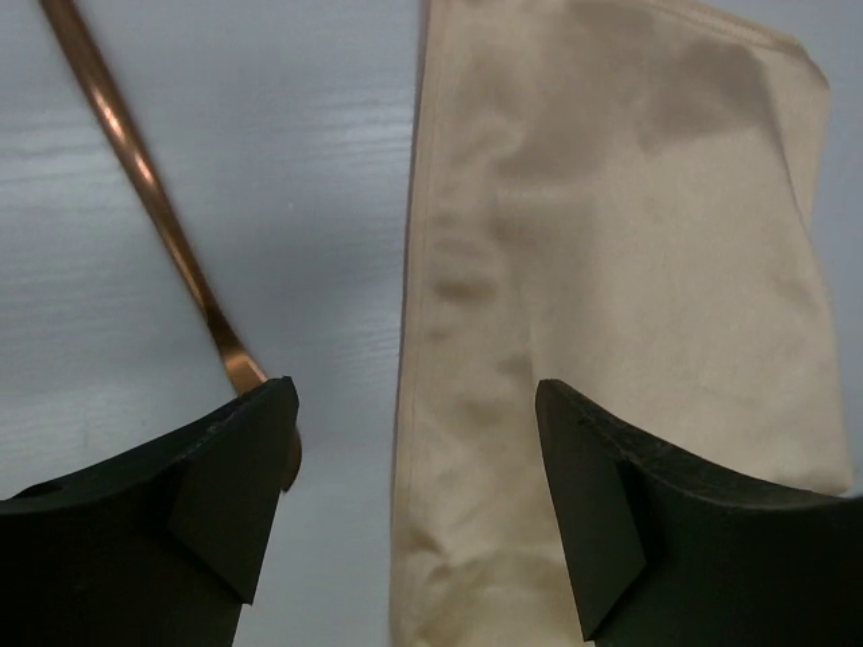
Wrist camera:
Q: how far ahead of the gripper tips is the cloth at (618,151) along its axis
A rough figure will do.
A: Looks like 0.12 m.
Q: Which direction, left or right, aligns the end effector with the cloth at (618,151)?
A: Right, that's it.
